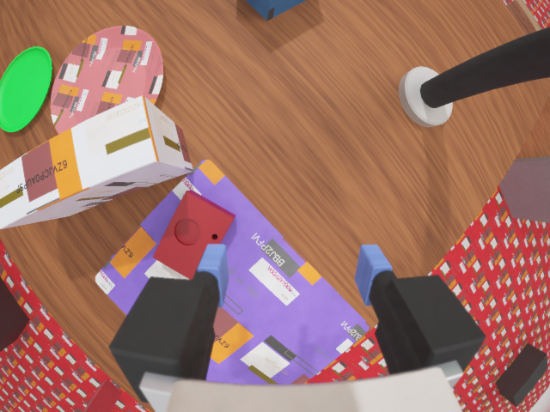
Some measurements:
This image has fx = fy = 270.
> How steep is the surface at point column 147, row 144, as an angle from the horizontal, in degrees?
1
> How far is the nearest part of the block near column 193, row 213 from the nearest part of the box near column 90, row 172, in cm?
2.2
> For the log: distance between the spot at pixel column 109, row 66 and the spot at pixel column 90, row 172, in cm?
21.6
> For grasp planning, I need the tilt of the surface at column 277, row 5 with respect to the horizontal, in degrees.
90
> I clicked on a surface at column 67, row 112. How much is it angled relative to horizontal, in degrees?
25
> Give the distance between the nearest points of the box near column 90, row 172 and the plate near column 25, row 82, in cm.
11.1
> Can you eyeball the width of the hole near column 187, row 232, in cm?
3.1
